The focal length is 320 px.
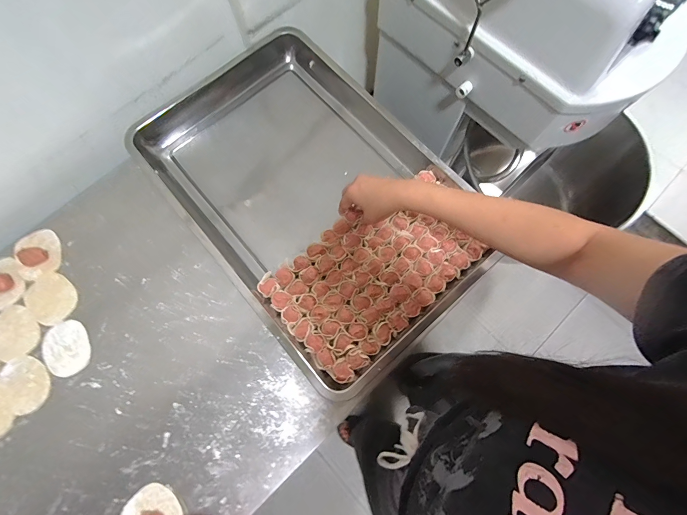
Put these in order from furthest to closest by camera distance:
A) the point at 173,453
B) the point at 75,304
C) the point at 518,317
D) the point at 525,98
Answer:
1. the point at 518,317
2. the point at 525,98
3. the point at 75,304
4. the point at 173,453

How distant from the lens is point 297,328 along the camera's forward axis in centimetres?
48.3

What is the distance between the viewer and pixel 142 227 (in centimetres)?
55.2

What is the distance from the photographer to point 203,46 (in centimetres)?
61.6

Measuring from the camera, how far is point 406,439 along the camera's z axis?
40.4cm

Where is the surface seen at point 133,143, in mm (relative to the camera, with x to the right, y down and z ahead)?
(-356, -193, 537)

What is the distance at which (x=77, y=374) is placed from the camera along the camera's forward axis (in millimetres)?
492

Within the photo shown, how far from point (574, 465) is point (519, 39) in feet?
2.029

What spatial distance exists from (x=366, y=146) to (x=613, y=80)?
0.483 m

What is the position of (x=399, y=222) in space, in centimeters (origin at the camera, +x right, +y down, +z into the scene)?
(9.2, -5.8, 52.6)

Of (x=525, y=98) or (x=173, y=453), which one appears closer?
(x=173, y=453)

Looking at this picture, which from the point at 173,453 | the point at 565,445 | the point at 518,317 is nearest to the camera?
the point at 565,445

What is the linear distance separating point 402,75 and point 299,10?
280 mm

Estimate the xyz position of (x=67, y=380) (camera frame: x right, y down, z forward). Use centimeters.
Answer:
(-42.6, 18.9, 49.0)

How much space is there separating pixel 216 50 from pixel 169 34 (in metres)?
0.082

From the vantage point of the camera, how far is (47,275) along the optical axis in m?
0.533

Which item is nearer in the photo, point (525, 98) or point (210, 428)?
point (210, 428)

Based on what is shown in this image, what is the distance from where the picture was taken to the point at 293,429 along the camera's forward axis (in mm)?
475

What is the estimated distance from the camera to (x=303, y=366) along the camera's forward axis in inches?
17.81

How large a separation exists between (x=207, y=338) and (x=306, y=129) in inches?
16.43

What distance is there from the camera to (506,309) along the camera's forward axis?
1.237 meters

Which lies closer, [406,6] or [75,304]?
[75,304]

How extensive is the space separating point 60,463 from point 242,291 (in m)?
0.364
